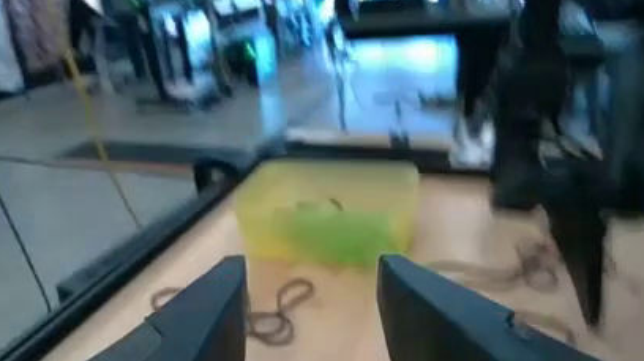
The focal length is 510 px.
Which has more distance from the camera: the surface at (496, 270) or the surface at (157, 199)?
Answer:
surface at (157, 199)
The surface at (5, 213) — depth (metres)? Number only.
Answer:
2.68
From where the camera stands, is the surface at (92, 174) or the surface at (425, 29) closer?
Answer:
surface at (425, 29)
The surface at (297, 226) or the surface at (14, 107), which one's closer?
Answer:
surface at (297, 226)
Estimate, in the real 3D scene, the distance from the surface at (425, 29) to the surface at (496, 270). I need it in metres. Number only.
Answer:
0.87
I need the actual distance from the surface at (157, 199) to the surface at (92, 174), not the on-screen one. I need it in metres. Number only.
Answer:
0.73
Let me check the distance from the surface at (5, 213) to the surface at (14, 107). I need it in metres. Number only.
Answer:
2.78
